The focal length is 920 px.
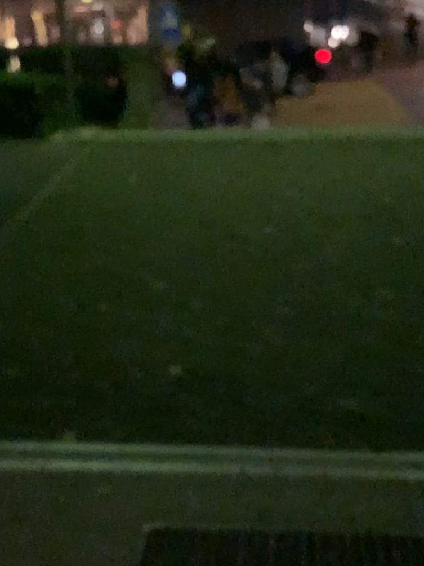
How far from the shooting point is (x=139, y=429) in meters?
3.95

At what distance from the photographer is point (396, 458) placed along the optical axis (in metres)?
2.93

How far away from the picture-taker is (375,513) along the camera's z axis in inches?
102

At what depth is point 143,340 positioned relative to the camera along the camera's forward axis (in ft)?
16.1

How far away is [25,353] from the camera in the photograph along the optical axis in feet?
15.6

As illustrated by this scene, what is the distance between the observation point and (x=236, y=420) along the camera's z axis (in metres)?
4.05

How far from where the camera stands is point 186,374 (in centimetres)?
451

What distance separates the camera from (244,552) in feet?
7.92

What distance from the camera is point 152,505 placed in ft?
8.74
